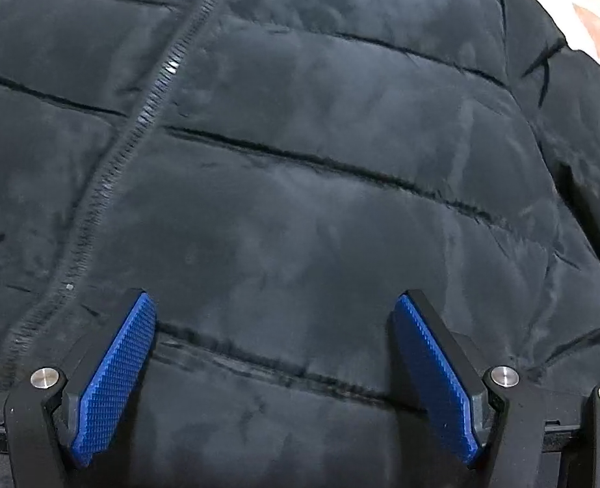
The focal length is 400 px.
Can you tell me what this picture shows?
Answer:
A dark padded garment with a zipper and stitched seams fills the view, with two gripper fingers with blue pads in front of it.
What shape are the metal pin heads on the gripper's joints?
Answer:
The metal pin heads are round.
From the camera, how far is the point at column 257, row 173?
Answer:
Looks like 147 mm.
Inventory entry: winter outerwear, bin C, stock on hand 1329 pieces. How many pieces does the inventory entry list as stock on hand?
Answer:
The entry lists 1329 pieces on hand.
whats closer to the camera the point at column 435, row 476 or the point at column 26, row 70
Answer:
That would be the point at column 435, row 476.
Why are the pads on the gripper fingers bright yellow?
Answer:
They're blue, not yellow.
Is the black quilted puffer jacket at pixel column 210, row 148 or the point at column 289, row 288 the nearer one?
Answer:
The point at column 289, row 288 is nearer the lens.
